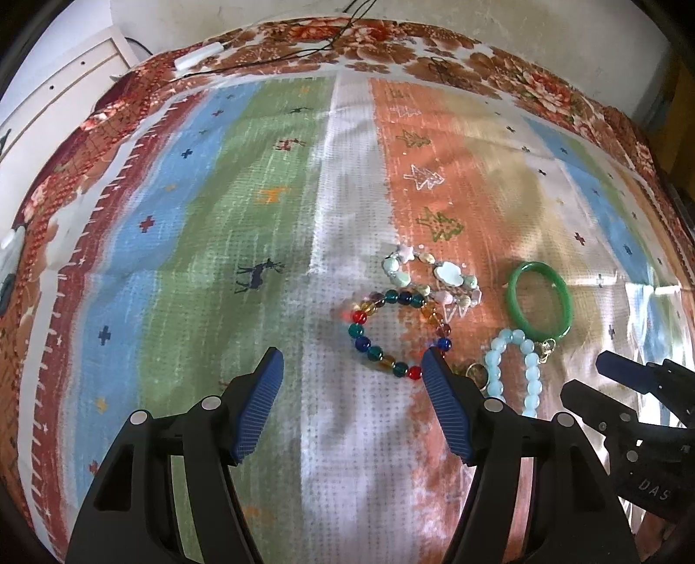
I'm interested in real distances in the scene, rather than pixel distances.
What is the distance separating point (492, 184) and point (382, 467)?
0.917 feet

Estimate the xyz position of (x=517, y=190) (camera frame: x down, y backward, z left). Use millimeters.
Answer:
(-109, -246, -187)

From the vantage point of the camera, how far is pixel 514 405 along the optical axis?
0.14 meters

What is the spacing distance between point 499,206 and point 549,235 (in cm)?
6.3

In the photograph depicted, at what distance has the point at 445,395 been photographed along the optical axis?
8.4cm

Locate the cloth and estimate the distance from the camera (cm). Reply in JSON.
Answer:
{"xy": [278, 243], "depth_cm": 18.9}

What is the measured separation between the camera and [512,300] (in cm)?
17.8

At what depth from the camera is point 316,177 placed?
227 mm

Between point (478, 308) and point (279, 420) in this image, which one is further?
point (478, 308)

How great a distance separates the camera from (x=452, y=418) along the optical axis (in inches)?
2.92

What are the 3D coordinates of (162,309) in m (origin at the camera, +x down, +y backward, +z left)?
(0.017, -0.157, 0.137)

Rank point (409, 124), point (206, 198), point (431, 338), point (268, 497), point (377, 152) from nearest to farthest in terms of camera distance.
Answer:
point (268, 497), point (431, 338), point (206, 198), point (377, 152), point (409, 124)

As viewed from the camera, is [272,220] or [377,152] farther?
[377,152]

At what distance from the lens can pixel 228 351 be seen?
0.15m

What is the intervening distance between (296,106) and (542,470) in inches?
15.94

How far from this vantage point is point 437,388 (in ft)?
0.30

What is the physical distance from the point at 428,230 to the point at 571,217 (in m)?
0.21

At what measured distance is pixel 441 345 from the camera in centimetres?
16.0
